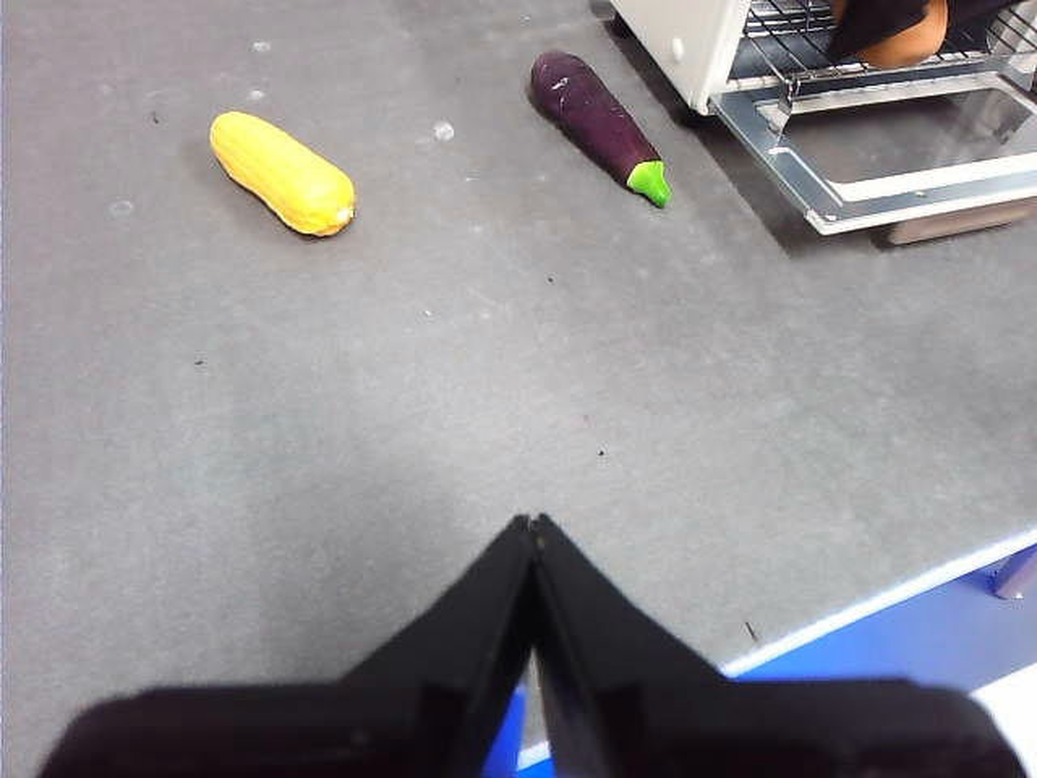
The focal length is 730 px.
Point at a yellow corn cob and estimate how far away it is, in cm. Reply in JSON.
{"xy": [294, 179], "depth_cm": 46.6}
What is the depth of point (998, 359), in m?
0.47
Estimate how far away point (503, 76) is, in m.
0.62
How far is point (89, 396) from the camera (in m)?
0.40
